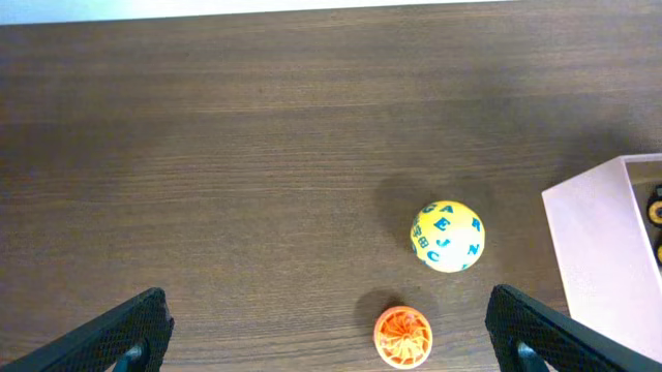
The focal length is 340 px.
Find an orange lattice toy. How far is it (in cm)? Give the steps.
Location: (403, 331)
Edge pixels: (373, 337), (431, 337)
Size in the image = 431 - 373 = 58 px
Actual size ≈ 5.2 cm
Distance = focal length · actual size / size in the image = 340 · 5.2 / 58 = 30.5 cm
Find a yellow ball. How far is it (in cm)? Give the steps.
Location: (447, 236)
Edge pixels: (422, 210), (474, 262)
Size in the image = √((474 - 422)² + (262 - 210)²) = 74 px
Actual size ≈ 6.3 cm
Distance = focal length · actual size / size in the image = 340 · 6.3 / 74 = 28.9 cm
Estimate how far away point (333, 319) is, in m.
0.328
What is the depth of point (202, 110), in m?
0.400
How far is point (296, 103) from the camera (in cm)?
40.2
